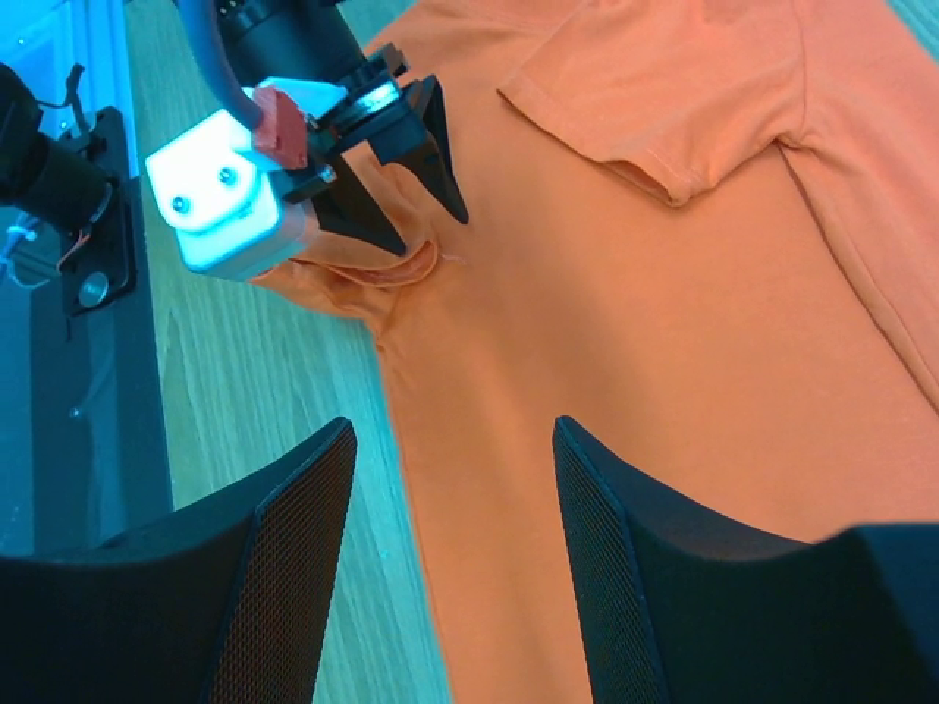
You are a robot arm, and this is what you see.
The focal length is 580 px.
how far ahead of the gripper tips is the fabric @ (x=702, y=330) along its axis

12.1 centimeters

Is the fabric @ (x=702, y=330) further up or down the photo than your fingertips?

up

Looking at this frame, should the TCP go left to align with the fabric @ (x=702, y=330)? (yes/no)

no

